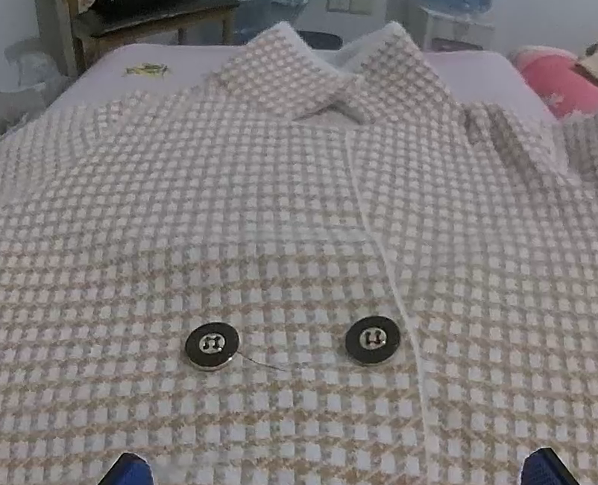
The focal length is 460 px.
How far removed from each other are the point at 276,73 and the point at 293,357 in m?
0.319

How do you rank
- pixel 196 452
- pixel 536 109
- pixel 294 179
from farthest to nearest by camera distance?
pixel 536 109
pixel 294 179
pixel 196 452

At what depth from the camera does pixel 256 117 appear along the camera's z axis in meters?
0.395

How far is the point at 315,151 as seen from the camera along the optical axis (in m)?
0.351

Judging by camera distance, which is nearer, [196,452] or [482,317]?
[196,452]

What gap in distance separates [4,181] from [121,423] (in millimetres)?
260

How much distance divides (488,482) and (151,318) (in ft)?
0.600

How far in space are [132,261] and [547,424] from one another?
0.794ft

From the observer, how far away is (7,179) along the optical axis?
330mm

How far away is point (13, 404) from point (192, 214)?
0.157 meters

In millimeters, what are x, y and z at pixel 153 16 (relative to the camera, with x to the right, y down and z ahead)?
(-367, -586, 1031)

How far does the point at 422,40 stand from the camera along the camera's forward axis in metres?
1.506

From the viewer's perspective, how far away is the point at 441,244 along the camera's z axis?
0.926 feet

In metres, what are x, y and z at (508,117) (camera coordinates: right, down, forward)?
(0.185, -0.122, 0.382)

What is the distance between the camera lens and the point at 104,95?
46.8 centimetres

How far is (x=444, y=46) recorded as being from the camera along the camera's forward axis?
4.952ft

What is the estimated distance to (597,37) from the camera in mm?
1524

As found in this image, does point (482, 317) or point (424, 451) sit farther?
point (482, 317)

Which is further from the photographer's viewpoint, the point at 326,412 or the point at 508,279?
the point at 508,279

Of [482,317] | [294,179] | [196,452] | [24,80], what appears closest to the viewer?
[196,452]

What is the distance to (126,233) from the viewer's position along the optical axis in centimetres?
27.8

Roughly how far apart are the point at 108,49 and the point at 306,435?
1.090m

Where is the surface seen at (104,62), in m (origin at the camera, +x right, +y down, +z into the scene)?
(-0.262, -0.253, 0.555)
